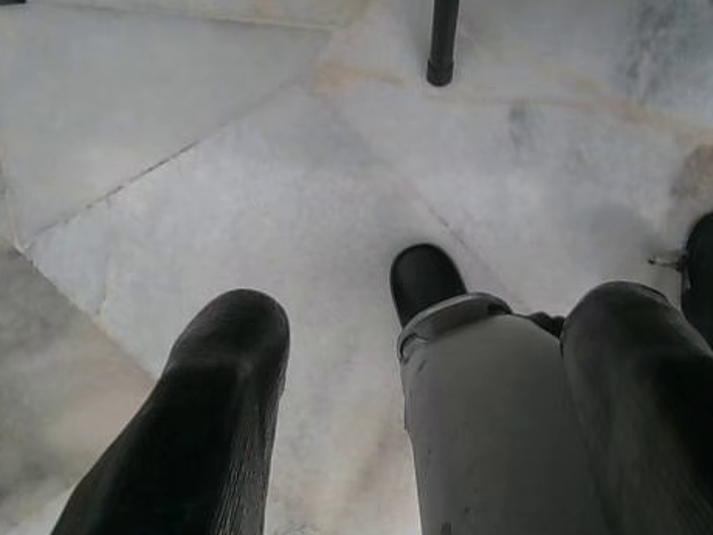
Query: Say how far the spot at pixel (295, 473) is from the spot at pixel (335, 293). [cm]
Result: 18.6 centimeters.
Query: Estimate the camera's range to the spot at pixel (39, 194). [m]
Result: 0.609 meters.
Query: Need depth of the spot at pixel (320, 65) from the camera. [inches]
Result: 23.1 inches.
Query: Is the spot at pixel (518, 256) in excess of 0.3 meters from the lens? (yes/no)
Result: Yes.
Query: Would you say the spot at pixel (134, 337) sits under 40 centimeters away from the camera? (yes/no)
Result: No.
